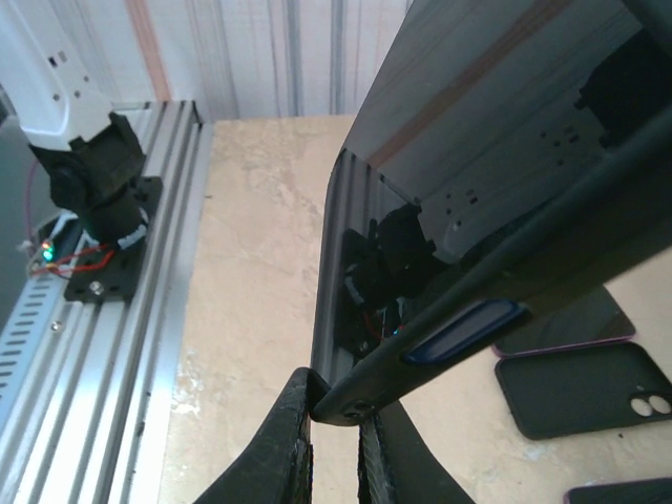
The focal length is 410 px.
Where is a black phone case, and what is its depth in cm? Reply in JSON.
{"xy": [578, 391], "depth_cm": 37.0}
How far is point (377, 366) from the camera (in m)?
0.07
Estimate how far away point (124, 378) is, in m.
0.38
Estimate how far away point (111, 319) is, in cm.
41.8
